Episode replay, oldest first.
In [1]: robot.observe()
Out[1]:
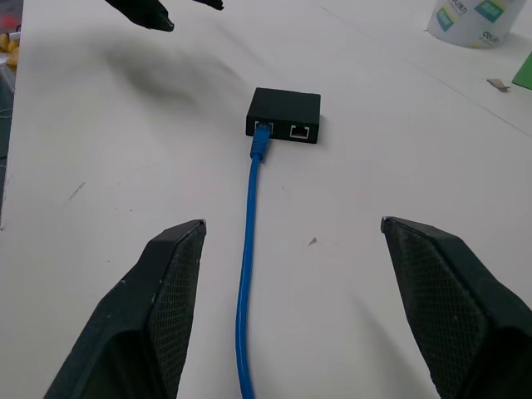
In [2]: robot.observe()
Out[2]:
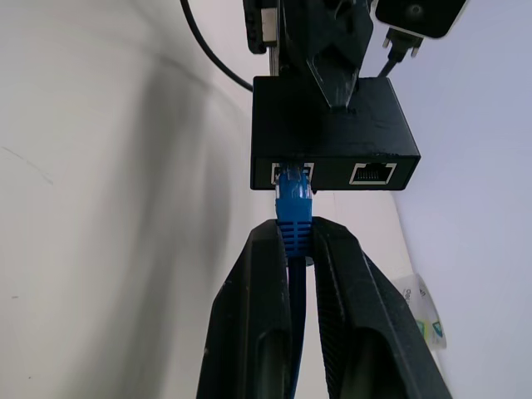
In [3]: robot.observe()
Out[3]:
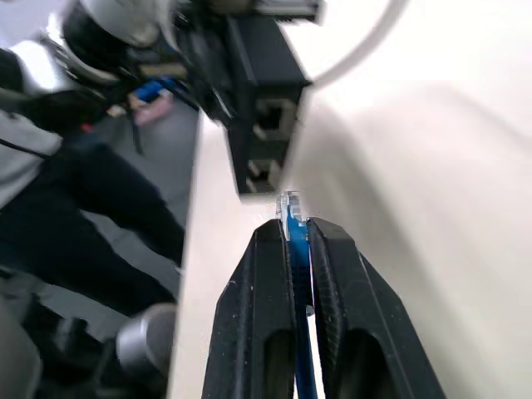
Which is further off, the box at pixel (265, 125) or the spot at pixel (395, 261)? spot at pixel (395, 261)
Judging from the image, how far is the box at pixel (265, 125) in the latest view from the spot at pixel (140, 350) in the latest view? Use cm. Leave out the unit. 35.1
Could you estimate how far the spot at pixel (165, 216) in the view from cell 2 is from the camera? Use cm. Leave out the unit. 18.2
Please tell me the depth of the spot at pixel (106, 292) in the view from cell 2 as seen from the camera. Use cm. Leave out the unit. 13.6
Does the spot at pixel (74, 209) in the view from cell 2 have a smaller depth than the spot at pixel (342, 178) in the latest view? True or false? True
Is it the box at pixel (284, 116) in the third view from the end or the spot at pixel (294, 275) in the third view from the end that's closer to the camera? spot at pixel (294, 275) in the third view from the end
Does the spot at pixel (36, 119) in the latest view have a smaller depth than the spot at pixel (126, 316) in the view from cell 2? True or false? False
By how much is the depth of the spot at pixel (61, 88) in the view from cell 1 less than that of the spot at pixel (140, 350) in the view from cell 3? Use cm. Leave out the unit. 8.3
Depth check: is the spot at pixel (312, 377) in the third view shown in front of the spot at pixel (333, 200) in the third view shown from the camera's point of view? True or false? True
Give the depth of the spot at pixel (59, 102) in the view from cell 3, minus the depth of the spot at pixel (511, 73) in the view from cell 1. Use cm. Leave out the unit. -10.9
